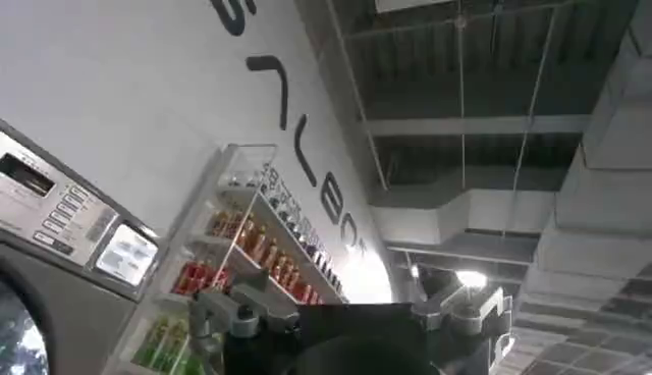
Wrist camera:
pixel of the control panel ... (60, 215)
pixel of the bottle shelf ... (234, 255)
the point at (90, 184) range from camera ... 0.56 meters
